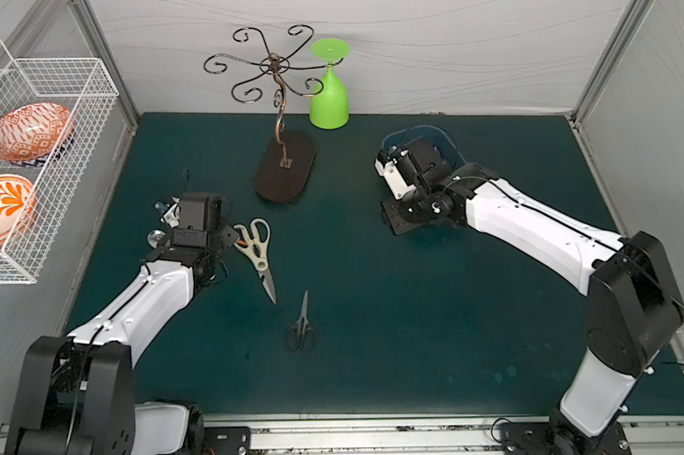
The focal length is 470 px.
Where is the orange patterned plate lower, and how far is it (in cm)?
(2, 206), 65.3 cm
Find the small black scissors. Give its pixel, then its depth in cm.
(300, 334), 87.2 cm
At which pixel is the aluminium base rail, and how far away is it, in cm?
(285, 450), 76.4 cm
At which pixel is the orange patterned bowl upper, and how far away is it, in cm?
(24, 133), 73.6 cm
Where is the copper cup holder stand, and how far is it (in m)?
(284, 173), 1.108 m
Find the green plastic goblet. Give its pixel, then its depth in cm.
(330, 99), 94.5 cm
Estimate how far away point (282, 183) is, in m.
1.100
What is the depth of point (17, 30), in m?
0.820
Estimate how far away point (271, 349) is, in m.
0.858
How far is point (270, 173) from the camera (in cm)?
110.0
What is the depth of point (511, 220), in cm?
57.0
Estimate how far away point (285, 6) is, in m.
1.031
